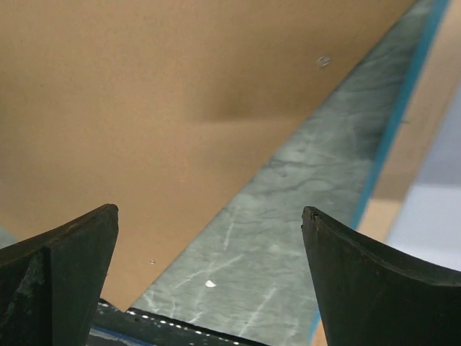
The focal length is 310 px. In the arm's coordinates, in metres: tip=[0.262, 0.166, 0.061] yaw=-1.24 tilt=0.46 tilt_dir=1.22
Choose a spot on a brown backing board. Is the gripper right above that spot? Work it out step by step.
Brown backing board: at (93, 102)
Where the gripper would land: (243, 157)
Offset right in the image ≈ -0.104 m
Offset up in the image ≈ 0.022 m
Image right, in the arm's axes = (cos(yaw), sin(yaw)) = (cos(-1.24), sin(-1.24)) = (0.325, -0.946)
Image up, in the arm's axes = (-sin(yaw), cos(yaw)) = (0.946, 0.325)
Move = offset right × image right + offset up × image up = -0.104 × (0.325, -0.946) + 0.022 × (0.946, 0.325) = (-0.013, 0.106) m
Target = tip + move = (0.262, 0.166) + (-0.013, 0.106) = (0.249, 0.272) m
Distance to move = √((-0.013)² + 0.106²) = 0.107 m
Lined up (within 0.02 m)? 0.107 ≥ 0.02, so no
